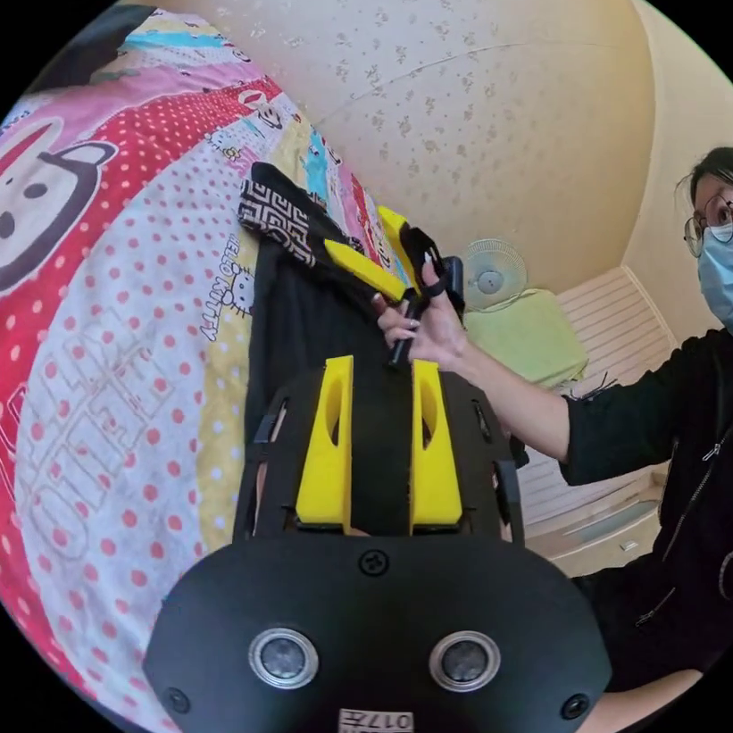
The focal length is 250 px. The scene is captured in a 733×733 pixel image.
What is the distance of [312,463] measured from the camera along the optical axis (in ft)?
0.246

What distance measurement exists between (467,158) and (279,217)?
1342mm

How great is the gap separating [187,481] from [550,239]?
2394 mm

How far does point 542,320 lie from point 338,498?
254.7 centimetres

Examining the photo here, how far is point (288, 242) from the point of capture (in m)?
0.270

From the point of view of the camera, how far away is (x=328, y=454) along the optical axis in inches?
3.05

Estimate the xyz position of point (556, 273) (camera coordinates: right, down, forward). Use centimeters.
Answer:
(183.8, -91.7, 191.6)

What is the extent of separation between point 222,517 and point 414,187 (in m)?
1.509

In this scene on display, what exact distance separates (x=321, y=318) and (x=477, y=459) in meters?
0.283

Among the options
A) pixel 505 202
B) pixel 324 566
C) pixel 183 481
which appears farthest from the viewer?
pixel 505 202

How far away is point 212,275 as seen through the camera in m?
0.184

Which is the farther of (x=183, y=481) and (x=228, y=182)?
(x=228, y=182)

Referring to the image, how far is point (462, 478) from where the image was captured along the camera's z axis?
6.8 cm

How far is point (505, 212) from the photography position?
1.326 m

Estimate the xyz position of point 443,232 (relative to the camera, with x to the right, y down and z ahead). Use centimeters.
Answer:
(48.3, -86.5, 144.0)

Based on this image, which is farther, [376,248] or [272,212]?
[376,248]

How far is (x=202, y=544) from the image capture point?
0.337 ft

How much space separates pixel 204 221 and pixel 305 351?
6.63 inches

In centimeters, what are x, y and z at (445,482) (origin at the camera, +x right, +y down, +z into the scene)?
(2.3, 3.5, 6.8)

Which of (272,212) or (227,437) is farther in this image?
(272,212)

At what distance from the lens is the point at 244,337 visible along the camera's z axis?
0.652ft

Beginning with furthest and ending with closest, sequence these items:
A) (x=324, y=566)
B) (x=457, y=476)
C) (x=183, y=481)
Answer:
1. (x=183, y=481)
2. (x=457, y=476)
3. (x=324, y=566)

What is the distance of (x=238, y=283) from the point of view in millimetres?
210
